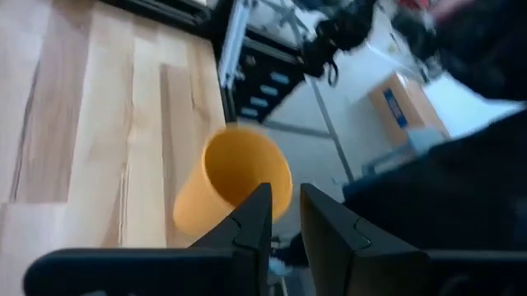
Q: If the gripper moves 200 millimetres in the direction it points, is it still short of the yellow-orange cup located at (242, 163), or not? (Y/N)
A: N
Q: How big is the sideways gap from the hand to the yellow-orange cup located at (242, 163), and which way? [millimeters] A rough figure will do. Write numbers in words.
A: thirty-three millimetres to the left
